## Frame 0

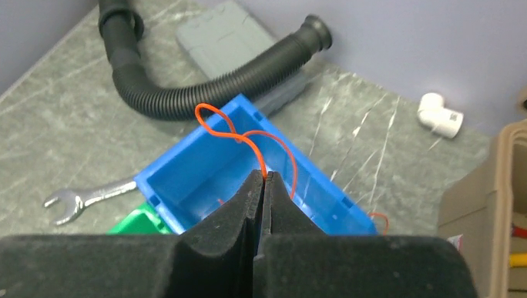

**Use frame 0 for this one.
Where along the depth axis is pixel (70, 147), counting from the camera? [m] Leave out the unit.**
0.498

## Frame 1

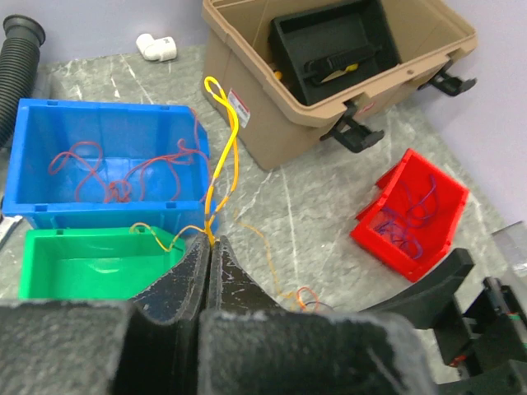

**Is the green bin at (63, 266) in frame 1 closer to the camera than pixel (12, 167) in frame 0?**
yes

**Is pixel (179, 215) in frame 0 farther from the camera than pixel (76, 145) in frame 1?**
no

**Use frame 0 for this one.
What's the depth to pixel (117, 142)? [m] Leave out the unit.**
0.498

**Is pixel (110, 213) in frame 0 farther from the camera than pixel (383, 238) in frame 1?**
no

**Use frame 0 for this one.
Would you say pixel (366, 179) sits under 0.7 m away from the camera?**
yes

